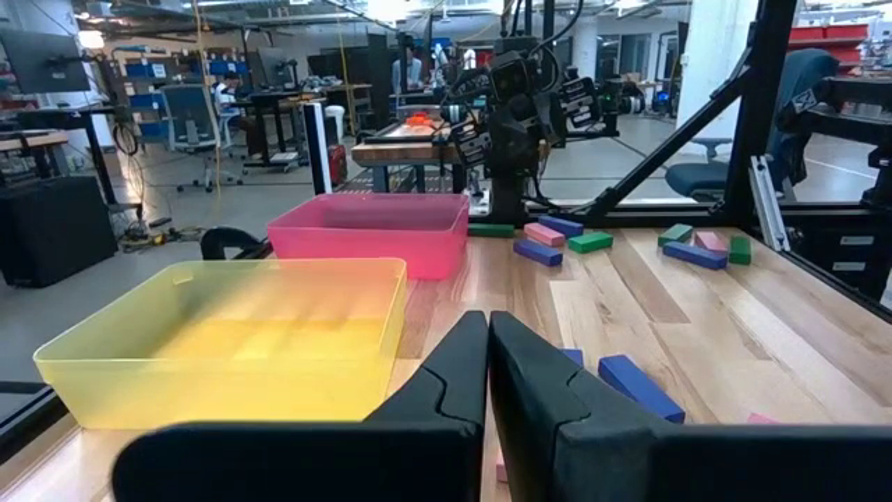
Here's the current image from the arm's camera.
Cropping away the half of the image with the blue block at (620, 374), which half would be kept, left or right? left
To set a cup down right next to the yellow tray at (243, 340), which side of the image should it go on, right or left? left
